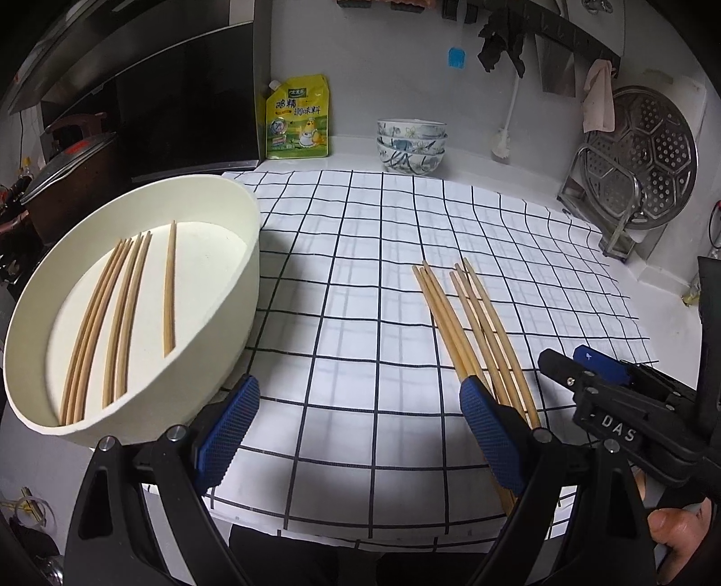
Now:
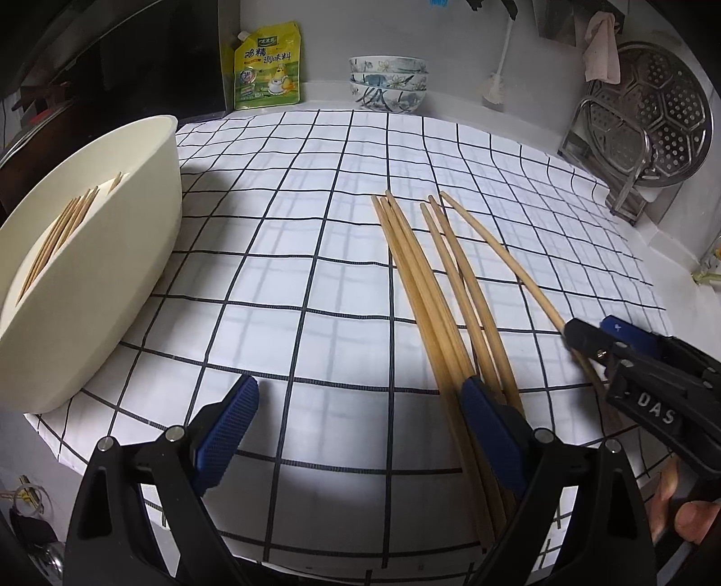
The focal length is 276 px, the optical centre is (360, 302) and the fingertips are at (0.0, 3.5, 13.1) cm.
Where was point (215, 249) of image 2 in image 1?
[293, 310]
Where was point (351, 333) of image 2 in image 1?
[412, 378]
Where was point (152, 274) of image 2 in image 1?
[249, 332]
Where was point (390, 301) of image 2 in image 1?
[436, 353]
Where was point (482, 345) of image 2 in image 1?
[499, 382]
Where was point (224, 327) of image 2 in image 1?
[317, 376]
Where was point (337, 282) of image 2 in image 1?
[397, 341]
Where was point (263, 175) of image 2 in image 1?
[317, 239]
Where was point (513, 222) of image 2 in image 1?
[520, 281]
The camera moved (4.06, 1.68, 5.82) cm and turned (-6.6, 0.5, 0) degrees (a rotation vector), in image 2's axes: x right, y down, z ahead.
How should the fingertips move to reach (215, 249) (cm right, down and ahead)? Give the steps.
Match in image 1: (293, 310)
Lens distortion: too large to triangulate
Depth ≈ 16.7 cm
Right of the camera ≈ -9.9 cm
Down from the camera ≈ -3.6 cm
Offset = (right, down, depth) − fingertips = (-9.9, -3.6, 16.7) − (0.0, 3.5, 13.1) = (-9.9, -7.1, 3.6) cm
Between the fingers? no
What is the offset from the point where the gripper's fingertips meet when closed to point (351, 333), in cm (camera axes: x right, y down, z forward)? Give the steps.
Match in image 1: (412, 378)
Lens distortion: small
With the camera's turn undone = (412, 378) rotated by (6.6, -0.5, 0) degrees = (408, 345)
Parallax in x = 408 − 351 = 57 px
Pixels from centre = 408 − 360 = 48 px
Depth = (focal length × move right − pixels from centre × move ahead) / parallax = (276 × 4.06 − 48 × 5.82) / 57 = (1120.56 − 279.36) / 57 = 841.2 / 57 = 14.8 cm
Right of the camera = (x − centre x) × depth / focal length = (351 − 360) × 14.8 / 276 = -0.5 cm
Down from the camera = (y − centre y) × depth / focal length = (333 − 302) × 14.8 / 276 = 1.7 cm
Offset = (right, down, depth) − fingertips = (-0.5, 1.7, 14.8) − (0.0, 3.5, 13.1) = (-0.5, -1.8, 1.7) cm
Between the fingers? no
